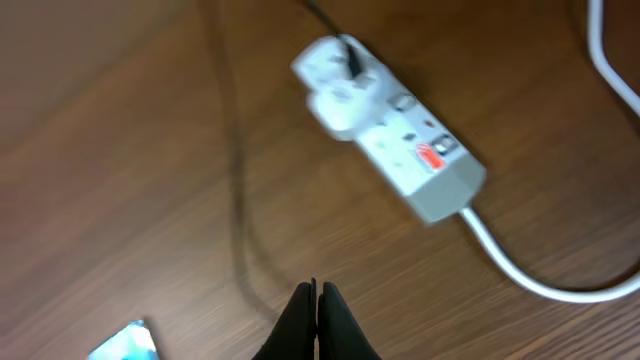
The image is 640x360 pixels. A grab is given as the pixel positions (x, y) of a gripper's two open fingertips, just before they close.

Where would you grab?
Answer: [[371, 176], [438, 111]]

